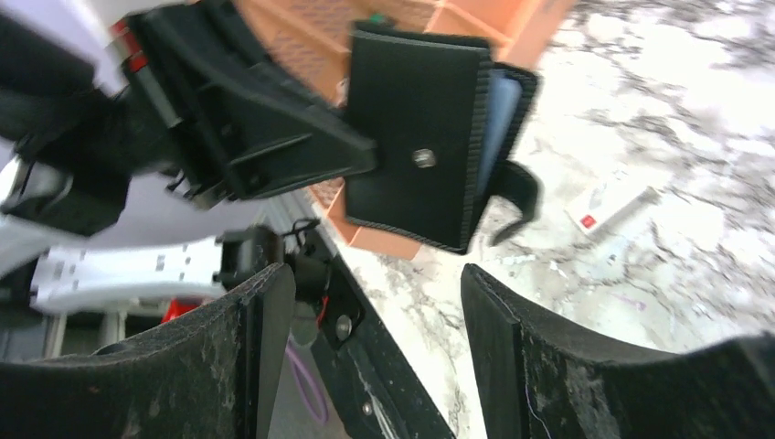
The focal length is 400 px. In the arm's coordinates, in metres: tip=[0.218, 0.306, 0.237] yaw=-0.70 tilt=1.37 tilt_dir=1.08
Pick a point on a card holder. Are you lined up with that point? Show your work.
Card holder: pixel (440, 101)
Where the gripper would land, going straight down: (599, 329)
Error right in the picture ≈ 0.031 m (as if seen from straight overhead; perspective puts the point's pixel left of the landing spot)
Error up in the picture ≈ 0.064 m
Picture right, in the arm's axes = (cos(yaw), sin(yaw)) = (cos(-0.70), sin(-0.70)) = (0.765, -0.644)
Picture up, in the arm's axes = (-sin(yaw), cos(yaw)) = (0.644, 0.765)
Move = error right * picture right + error up * picture up = 0.031 * (0.765, -0.644) + 0.064 * (0.644, 0.765) = (0.065, 0.029) m
New position = tip + move = (0.218, 0.306) + (0.065, 0.029) = (0.283, 0.335) m
Length of the move = sqrt(0.065^2 + 0.029^2) = 0.071 m
Lined up (within 0.02 m)? 0.071 >= 0.02, so no
